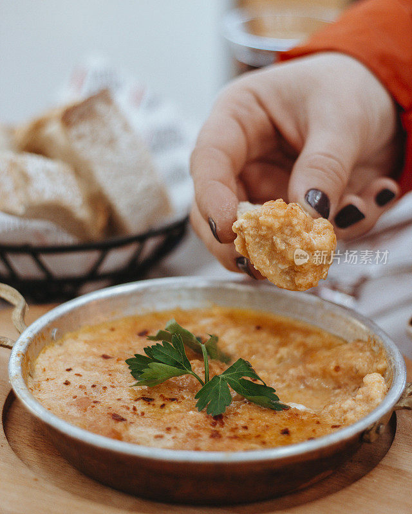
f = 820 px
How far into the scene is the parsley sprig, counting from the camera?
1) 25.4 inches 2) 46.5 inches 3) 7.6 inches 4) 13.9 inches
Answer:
4)
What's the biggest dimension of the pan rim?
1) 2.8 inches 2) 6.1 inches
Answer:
2)
